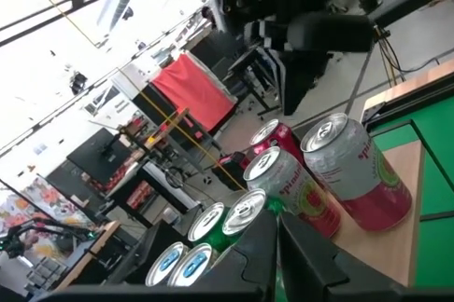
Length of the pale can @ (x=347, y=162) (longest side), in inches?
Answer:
5.1
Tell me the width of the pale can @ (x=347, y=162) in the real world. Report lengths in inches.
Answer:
2.4
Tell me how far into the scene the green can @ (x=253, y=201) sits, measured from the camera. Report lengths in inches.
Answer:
11.2
